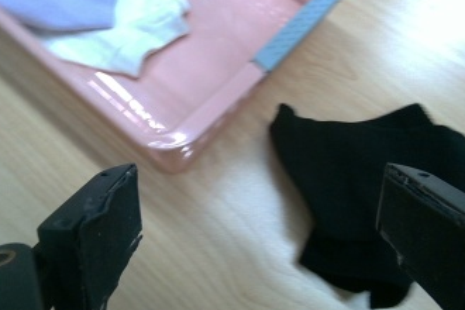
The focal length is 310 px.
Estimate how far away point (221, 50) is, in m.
0.24
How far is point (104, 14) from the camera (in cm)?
24.0
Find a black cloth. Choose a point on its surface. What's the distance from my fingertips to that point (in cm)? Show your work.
Where the fingertips would meet: pixel (256, 179), depth ~ 11.2 cm
Black cloth: pixel (334, 154), depth ~ 21.0 cm
Ahead = object depth - fingertip depth = 21.0 - 11.2 = 9.8 cm
Right of the fingertips ~ 6.2 cm
Down from the fingertips ~ -1.2 cm
Distance = sqrt(ahead**2 + right**2 + down**2) = sqrt(9.8**2 + 6.2**2 + (-1.2)**2) = 11.7 cm
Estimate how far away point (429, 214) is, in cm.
7.3
